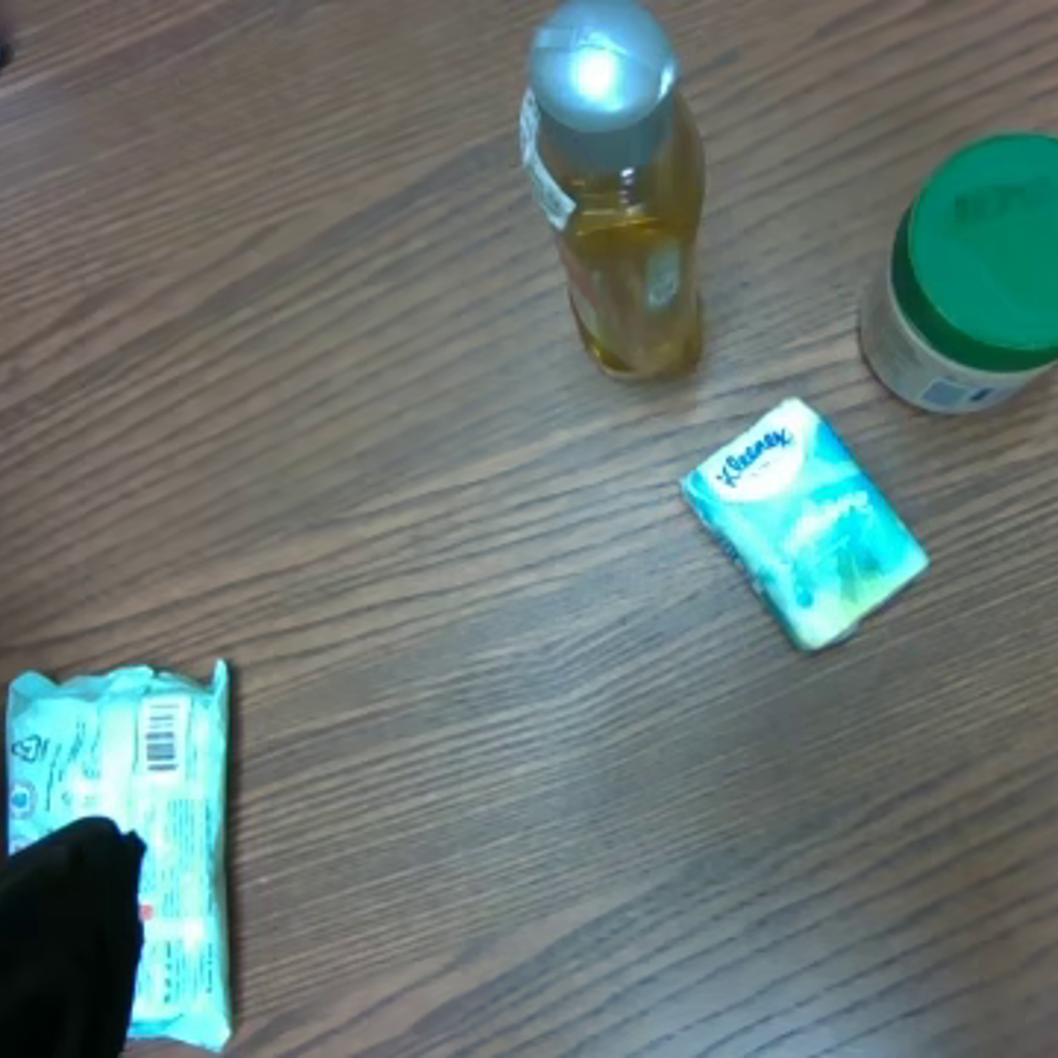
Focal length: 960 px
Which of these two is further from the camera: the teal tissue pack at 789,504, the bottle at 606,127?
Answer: The teal tissue pack.
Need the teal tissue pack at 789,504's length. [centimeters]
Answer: 7.3 centimeters.
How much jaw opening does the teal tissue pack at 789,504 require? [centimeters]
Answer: 5.1 centimeters.
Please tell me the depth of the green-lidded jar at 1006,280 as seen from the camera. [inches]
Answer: 10.6 inches.
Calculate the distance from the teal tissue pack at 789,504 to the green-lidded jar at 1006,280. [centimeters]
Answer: 9.7 centimeters.
